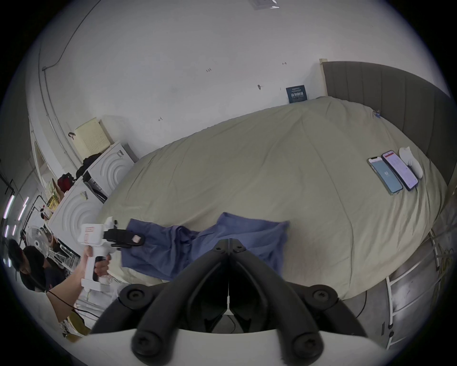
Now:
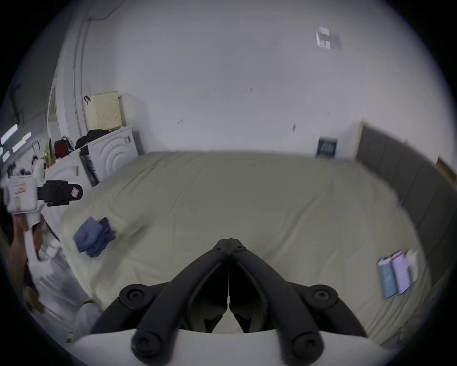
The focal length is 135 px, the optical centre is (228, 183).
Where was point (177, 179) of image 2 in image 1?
[170, 162]
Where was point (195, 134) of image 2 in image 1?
[177, 125]
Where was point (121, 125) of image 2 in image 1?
[109, 144]
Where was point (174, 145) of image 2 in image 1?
[162, 142]
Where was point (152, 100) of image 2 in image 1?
[129, 111]
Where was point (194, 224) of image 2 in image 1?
[189, 182]
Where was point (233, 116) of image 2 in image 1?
[202, 97]
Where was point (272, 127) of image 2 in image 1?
[240, 93]
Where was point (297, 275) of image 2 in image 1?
[281, 187]
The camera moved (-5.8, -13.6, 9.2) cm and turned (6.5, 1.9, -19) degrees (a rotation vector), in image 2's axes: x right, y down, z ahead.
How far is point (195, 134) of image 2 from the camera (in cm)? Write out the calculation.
Same point in image 1: (177, 125)
Lens distortion: too large to triangulate
Estimated depth ≈ 115.5 cm
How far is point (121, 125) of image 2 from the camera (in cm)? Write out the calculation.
Same point in image 1: (109, 144)
Lens distortion: too large to triangulate
Estimated depth ≈ 117.1 cm
